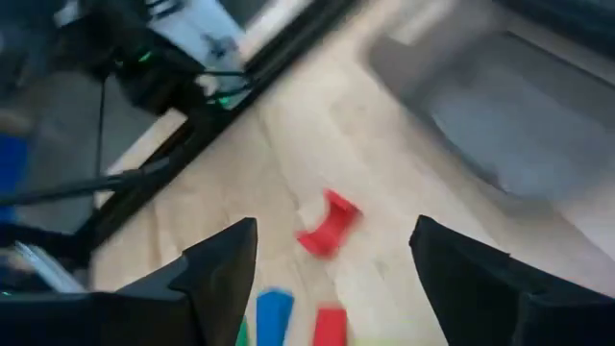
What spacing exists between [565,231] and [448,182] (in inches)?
3.46

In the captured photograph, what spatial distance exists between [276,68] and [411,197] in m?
0.29

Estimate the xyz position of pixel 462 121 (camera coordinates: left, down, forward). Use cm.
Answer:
(-14.4, -4.9, 29.0)

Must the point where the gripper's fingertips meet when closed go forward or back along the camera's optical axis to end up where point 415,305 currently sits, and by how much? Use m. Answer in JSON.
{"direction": "forward", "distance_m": 0.140}

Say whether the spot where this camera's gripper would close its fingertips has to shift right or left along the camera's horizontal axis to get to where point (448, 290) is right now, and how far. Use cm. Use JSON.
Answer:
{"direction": "right", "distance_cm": 2.7}

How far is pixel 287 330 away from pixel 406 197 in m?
0.17

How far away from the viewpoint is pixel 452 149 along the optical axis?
0.28m

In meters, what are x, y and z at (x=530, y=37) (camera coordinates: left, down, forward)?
(-0.204, -0.126, 0.283)

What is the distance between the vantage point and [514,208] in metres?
0.24

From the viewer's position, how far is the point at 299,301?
30.6 centimetres

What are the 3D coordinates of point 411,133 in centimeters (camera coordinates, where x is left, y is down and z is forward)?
(-10.4, -4.2, 31.4)

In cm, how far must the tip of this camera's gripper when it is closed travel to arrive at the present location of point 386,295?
18.6

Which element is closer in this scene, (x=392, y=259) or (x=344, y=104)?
(x=392, y=259)

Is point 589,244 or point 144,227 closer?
point 589,244

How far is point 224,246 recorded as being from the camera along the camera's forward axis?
77mm

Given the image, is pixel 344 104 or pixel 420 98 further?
pixel 344 104

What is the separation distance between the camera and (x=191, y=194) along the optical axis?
472mm

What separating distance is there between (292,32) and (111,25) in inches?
11.14

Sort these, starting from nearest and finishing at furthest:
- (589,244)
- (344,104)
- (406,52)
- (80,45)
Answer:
(589,244) → (80,45) → (406,52) → (344,104)

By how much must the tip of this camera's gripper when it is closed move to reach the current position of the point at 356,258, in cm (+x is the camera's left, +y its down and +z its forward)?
(-3.4, 6.0, 18.3)

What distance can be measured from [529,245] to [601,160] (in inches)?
3.08

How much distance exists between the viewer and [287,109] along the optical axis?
0.43 metres

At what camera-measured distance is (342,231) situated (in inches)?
12.21

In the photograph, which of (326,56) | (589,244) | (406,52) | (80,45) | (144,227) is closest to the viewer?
(589,244)

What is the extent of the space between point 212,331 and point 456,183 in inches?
10.02

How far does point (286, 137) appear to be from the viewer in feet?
1.34

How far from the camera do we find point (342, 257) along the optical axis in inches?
11.81
